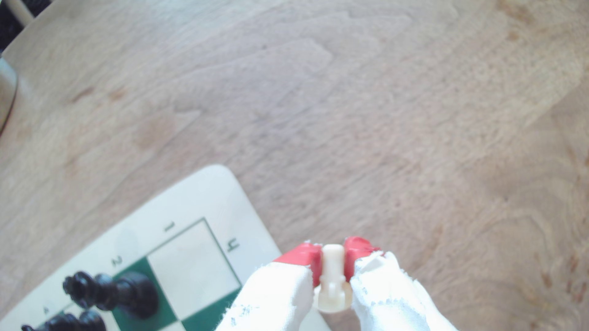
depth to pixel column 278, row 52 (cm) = 20.9
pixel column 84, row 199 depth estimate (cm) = 18.6
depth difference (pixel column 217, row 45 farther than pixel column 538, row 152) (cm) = 3.8
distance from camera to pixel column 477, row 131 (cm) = 18.3
